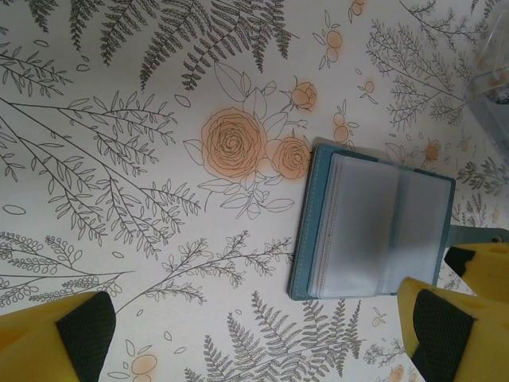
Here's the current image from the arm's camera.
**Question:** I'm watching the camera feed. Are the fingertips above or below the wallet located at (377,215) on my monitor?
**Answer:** Below.

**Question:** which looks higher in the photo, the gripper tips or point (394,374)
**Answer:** The gripper tips.

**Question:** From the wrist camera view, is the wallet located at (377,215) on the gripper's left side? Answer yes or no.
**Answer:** No.

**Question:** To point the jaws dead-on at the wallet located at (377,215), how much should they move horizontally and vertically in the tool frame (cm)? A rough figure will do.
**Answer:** Right 8 cm, then down 4 cm.

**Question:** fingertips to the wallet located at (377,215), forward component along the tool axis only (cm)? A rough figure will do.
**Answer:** Approximately 12 cm.

